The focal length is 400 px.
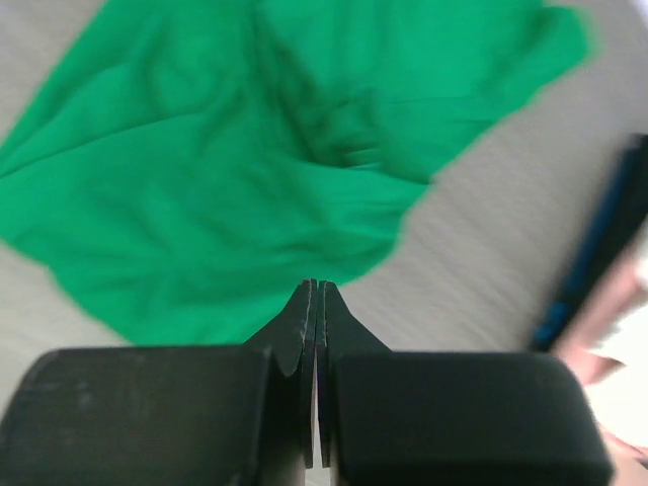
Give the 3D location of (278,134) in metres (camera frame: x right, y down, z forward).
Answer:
(-0.029, -0.068, 0.249)

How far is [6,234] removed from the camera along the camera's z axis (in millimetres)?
204

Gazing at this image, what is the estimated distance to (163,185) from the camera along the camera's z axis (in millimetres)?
228

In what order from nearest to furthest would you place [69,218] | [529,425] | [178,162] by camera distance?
[529,425], [69,218], [178,162]

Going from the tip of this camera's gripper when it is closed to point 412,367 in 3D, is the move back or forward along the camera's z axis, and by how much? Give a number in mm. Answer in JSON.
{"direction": "back", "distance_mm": 116}

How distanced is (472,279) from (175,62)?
0.264 m

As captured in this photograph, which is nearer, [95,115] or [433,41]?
[95,115]

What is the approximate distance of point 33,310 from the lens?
0.227 m

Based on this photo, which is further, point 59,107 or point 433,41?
point 433,41

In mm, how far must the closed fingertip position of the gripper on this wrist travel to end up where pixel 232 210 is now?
115

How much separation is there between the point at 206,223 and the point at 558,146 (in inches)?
11.72

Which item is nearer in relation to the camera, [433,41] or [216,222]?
[216,222]

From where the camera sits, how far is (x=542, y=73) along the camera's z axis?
0.282m

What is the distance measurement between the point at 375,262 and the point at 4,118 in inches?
8.89

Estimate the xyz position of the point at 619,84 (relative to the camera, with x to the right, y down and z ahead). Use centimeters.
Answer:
(26.4, -14.2, 35.2)

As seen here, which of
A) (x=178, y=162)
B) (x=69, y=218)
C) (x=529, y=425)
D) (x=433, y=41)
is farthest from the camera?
(x=433, y=41)

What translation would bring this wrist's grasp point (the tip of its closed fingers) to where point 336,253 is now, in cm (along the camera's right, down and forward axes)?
(1.0, -1.1, 10.5)

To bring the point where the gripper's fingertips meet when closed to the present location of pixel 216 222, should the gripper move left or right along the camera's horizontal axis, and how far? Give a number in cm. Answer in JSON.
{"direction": "left", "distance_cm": 6.4}

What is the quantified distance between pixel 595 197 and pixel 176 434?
418mm

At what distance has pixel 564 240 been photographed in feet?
1.143

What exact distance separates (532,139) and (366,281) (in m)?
0.186

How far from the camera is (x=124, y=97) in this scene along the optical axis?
217mm

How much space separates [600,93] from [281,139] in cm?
29.6

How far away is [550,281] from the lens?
34.8 centimetres

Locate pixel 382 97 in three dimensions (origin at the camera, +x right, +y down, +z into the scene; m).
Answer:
(0.038, -0.097, 0.266)

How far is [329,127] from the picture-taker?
0.831 ft

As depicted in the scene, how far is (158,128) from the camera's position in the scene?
223 mm
